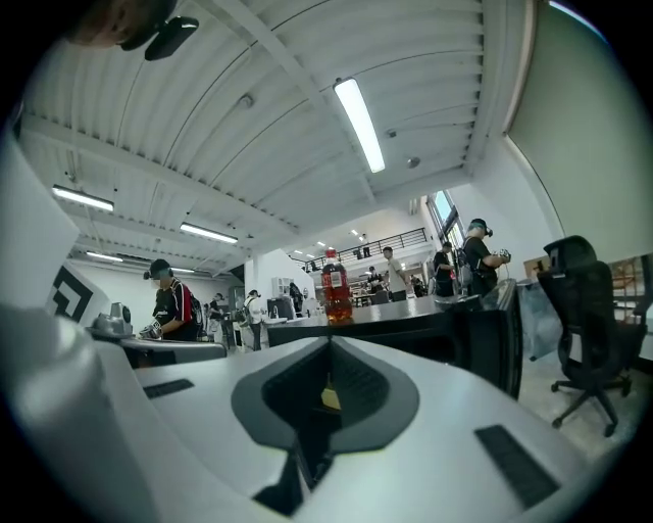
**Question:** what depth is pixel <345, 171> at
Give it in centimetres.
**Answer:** approx. 206.5 cm

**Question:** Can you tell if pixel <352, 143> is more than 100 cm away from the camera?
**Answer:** yes

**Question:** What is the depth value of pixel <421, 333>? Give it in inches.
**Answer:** approx. 6.9 in

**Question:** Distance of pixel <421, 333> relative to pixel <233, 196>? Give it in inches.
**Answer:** approx. 108.4 in

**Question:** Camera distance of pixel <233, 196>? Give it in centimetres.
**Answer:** approx. 209.7 cm

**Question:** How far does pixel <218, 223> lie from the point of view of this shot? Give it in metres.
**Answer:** approx. 2.636 m

